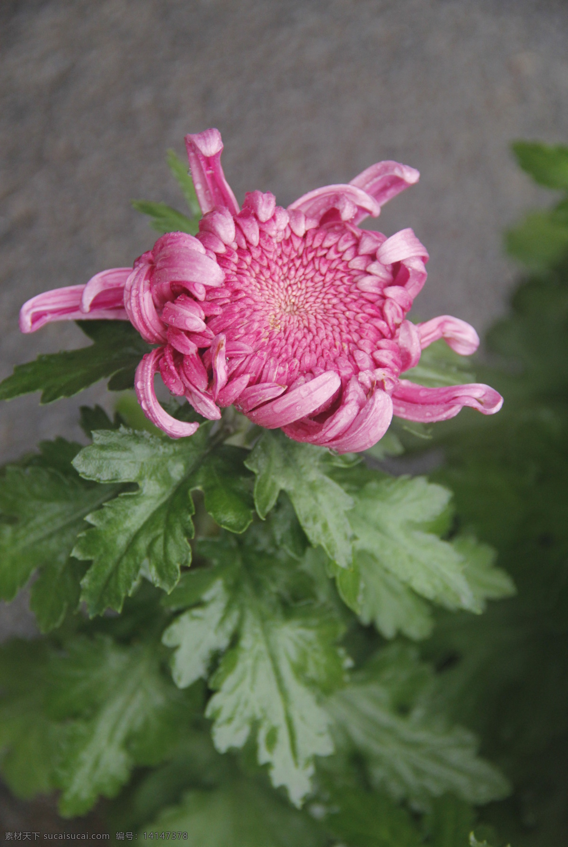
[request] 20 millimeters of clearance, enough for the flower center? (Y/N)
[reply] N
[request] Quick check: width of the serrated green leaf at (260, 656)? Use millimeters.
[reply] It's about 41 millimeters across.
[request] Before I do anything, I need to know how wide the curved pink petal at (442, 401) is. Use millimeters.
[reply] Just about 7 millimeters.
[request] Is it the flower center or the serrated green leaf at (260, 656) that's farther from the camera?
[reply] The serrated green leaf is further away.
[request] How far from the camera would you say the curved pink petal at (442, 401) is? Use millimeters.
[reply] Roughly 238 millimeters.
